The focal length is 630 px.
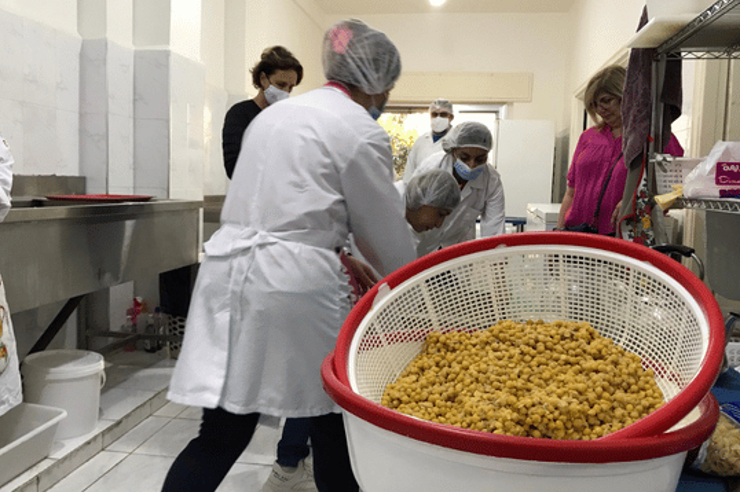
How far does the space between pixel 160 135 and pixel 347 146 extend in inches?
88.8

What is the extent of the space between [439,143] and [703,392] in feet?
8.99

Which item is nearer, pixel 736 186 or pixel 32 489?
pixel 736 186

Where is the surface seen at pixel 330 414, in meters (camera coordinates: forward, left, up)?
(1.39, 0.09, -0.37)

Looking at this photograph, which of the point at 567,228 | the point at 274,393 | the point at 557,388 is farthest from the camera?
the point at 567,228

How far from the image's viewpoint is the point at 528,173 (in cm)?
593

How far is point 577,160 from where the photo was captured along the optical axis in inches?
106

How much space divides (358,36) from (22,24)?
1.82m

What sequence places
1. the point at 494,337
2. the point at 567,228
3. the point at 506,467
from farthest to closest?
the point at 567,228
the point at 494,337
the point at 506,467

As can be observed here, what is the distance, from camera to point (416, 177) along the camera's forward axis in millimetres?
2240

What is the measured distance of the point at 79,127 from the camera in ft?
9.95

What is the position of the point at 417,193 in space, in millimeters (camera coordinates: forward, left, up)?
(2187, -164, 183)

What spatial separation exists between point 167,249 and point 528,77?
4625 mm

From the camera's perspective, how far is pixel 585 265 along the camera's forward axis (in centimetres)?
83

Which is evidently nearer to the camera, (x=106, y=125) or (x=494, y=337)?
(x=494, y=337)

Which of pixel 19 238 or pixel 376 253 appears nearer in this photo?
pixel 376 253

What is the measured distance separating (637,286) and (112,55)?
290 cm

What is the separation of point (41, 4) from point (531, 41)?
4820mm

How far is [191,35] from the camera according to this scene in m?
3.46

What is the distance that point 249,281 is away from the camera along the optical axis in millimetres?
1311

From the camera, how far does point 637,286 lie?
0.79 meters

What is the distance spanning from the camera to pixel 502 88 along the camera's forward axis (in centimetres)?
634

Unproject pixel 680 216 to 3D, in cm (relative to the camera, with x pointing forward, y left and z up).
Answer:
(267, -131, 13)
